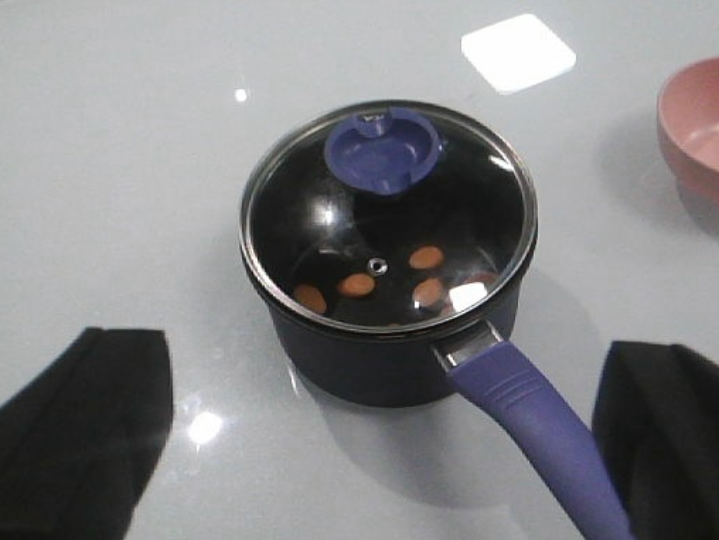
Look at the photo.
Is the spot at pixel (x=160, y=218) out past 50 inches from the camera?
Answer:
No
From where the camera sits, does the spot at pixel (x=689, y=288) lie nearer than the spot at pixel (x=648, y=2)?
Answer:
Yes
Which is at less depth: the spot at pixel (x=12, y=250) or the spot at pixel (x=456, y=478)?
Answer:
The spot at pixel (x=456, y=478)
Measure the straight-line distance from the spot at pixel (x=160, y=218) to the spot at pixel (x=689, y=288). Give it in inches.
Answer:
15.0 inches
